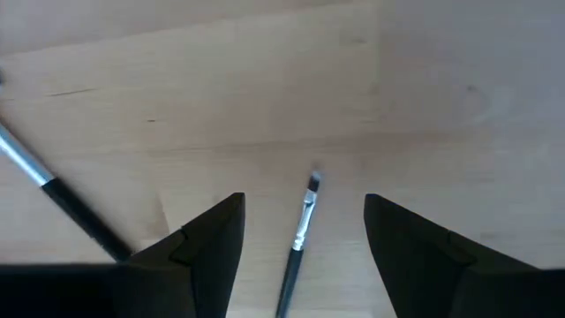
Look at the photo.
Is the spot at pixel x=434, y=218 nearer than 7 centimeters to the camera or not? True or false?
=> False
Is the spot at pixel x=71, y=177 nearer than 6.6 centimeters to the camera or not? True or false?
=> False
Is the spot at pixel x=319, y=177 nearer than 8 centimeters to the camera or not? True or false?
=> False
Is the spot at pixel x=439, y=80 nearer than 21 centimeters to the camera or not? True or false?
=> True
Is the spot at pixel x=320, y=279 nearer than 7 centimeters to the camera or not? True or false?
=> False
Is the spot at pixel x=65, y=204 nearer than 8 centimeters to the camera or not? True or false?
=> False
